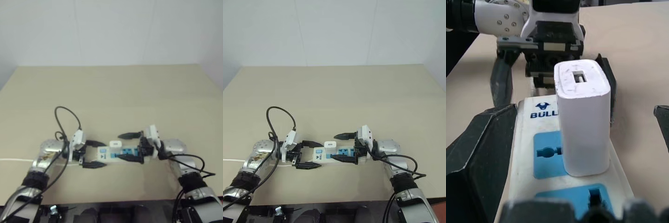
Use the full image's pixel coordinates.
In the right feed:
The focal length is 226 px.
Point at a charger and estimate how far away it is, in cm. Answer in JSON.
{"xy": [583, 117], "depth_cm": 9.0}
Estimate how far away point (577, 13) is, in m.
0.20
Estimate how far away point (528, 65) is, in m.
0.21
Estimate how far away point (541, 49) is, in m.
0.20
